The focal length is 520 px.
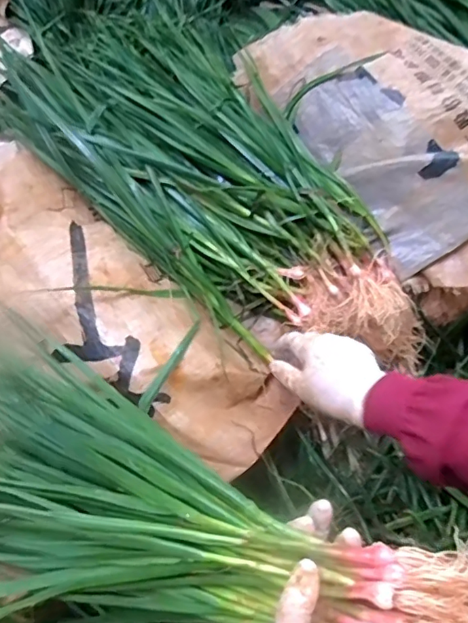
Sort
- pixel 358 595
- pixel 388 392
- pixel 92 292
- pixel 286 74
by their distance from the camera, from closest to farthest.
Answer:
1. pixel 358 595
2. pixel 388 392
3. pixel 92 292
4. pixel 286 74

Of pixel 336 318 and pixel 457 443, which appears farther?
pixel 336 318

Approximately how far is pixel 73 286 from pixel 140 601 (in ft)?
1.02

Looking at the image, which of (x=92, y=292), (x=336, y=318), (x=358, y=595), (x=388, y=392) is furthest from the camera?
(x=336, y=318)

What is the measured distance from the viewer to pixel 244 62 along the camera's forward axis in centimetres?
71.7

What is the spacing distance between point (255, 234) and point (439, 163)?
0.762 feet

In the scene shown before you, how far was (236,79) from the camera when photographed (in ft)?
2.37

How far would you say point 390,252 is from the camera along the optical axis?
658 millimetres

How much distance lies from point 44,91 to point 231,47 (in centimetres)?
28.0

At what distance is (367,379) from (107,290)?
283mm

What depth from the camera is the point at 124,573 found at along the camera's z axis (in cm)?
38.7

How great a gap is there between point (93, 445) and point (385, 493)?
435 mm

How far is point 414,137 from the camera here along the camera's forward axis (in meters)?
0.64

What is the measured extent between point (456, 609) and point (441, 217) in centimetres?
47.0

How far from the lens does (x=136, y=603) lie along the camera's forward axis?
0.39 meters

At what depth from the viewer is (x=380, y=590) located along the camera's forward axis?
0.31 meters

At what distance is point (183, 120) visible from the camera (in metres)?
0.65

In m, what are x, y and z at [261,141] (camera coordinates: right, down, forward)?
(0.032, -0.202, 0.627)

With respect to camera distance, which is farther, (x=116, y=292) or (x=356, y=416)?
(x=116, y=292)

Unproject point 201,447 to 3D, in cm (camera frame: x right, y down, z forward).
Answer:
(-3.3, 13.9, 52.7)

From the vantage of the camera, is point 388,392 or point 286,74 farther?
point 286,74

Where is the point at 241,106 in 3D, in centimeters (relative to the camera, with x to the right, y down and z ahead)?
(0.9, -25.1, 64.9)

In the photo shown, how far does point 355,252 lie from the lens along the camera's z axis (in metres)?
0.62
